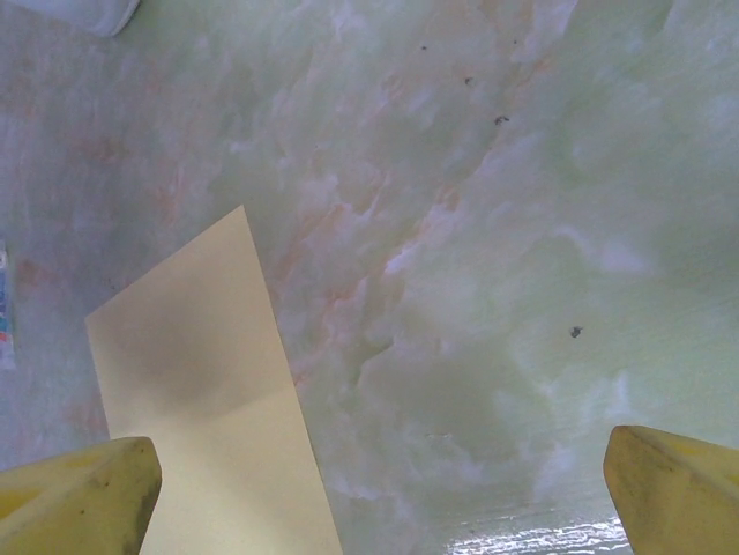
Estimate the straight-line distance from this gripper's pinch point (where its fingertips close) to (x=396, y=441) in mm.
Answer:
90

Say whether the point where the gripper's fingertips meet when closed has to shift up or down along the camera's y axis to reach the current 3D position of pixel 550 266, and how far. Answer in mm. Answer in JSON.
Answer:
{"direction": "up", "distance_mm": 40}

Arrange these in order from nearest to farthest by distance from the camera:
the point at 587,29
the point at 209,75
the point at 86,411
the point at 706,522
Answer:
the point at 706,522 < the point at 587,29 < the point at 209,75 < the point at 86,411

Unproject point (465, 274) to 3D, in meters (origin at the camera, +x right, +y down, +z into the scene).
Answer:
(0.033, -0.001, 0.157)

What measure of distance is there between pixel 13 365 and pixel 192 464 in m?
0.288

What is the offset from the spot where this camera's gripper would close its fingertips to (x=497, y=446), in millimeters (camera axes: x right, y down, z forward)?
(41, 21, 61)

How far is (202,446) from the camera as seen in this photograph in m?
0.253

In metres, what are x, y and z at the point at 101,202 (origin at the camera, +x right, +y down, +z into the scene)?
(-0.187, -0.052, 0.306)

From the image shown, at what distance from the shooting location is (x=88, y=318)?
32.7cm

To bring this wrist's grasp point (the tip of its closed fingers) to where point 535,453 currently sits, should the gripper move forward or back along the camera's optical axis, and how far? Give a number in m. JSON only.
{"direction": "forward", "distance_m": 0.054}

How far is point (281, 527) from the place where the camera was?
21.9 cm

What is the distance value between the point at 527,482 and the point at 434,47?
0.503 ft

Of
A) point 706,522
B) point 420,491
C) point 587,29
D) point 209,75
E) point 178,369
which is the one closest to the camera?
point 706,522

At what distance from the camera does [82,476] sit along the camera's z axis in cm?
7.3

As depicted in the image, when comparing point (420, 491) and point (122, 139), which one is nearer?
point (420, 491)

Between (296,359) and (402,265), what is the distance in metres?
0.072

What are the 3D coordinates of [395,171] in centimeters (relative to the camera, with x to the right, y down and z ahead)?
(0.9, -4.1, 17.2)

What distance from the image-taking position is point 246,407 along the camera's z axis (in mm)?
229

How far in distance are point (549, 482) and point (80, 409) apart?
34.7cm

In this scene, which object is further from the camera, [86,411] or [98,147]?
[86,411]

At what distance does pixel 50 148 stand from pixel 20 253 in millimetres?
112

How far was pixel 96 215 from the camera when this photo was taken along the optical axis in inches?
12.27

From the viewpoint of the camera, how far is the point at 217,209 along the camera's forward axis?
0.768ft

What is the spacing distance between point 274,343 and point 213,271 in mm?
57

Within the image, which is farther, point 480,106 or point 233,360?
point 233,360

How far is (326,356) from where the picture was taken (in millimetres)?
196

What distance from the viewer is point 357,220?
0.183 m
